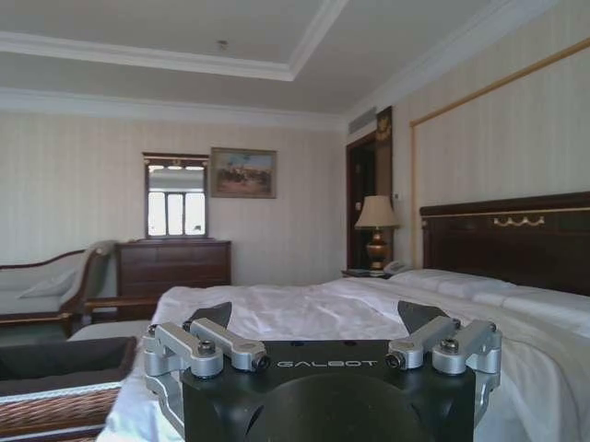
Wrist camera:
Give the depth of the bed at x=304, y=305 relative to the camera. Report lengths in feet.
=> Around 6.1 feet.
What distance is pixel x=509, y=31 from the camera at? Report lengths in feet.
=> Around 7.3 feet.
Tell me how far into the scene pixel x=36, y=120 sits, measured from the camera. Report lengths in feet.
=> Around 11.7 feet.
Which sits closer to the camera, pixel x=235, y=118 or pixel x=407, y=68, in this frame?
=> Pixel x=407, y=68.
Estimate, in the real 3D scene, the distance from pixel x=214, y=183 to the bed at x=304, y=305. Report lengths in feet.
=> Around 8.5 feet.
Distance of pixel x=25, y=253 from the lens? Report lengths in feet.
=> Around 11.6 feet.
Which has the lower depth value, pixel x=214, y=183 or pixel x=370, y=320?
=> Pixel x=370, y=320.
